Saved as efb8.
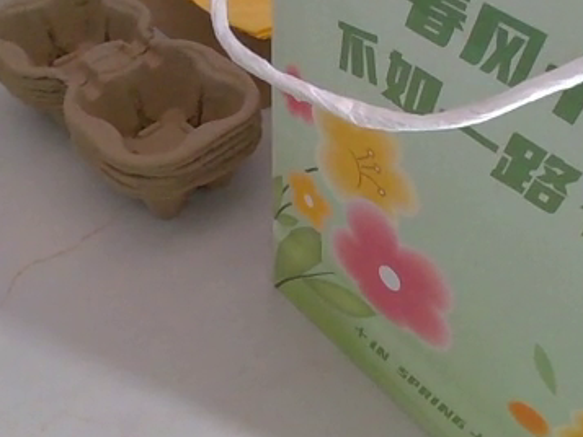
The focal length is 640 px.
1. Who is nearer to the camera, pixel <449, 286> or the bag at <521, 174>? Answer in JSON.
{"estimate": "bag at <521, 174>"}
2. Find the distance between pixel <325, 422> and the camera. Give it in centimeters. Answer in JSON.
{"estimate_cm": 32.1}
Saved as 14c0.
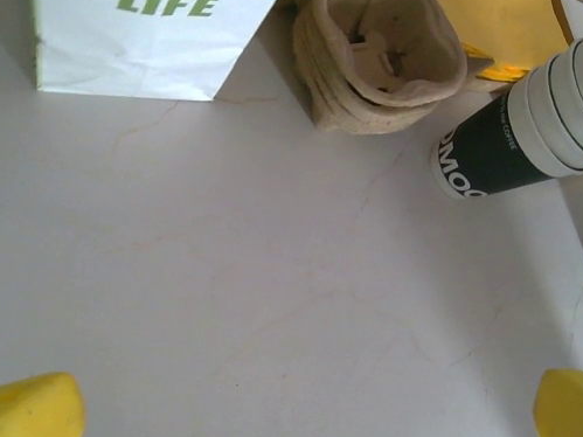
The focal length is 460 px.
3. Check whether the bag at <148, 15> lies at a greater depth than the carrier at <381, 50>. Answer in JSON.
{"estimate": false}
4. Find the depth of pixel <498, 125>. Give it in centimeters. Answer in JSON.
{"estimate_cm": 34.3}
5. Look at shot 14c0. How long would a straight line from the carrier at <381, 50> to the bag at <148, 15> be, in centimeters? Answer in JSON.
{"estimate_cm": 19.6}
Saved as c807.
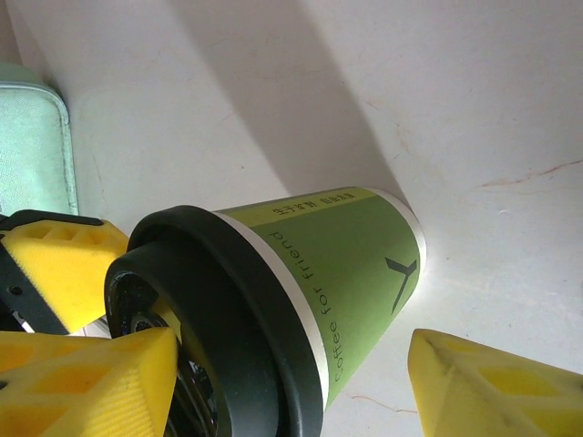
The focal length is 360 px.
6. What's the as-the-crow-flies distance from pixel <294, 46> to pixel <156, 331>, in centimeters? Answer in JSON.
{"estimate_cm": 16.0}
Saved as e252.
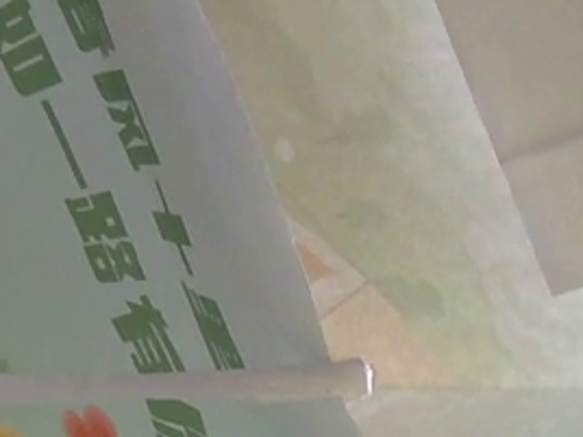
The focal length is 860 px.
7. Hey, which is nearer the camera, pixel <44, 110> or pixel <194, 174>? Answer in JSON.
{"estimate": "pixel <194, 174>"}
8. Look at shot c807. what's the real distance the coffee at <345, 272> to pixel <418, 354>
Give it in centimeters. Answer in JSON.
{"estimate_cm": 3.1}
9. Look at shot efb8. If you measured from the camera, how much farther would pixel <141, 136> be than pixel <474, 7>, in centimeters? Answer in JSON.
{"estimate_cm": 24.2}
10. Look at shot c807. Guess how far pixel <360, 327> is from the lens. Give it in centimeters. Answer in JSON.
{"estimate_cm": 10.9}
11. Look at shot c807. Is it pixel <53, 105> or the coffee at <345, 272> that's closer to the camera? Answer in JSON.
{"estimate": "coffee at <345, 272>"}
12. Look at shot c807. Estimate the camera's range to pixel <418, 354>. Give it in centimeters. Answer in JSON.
{"estimate_cm": 8.8}
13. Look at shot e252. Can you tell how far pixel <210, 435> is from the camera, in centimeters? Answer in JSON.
{"estimate_cm": 15.2}
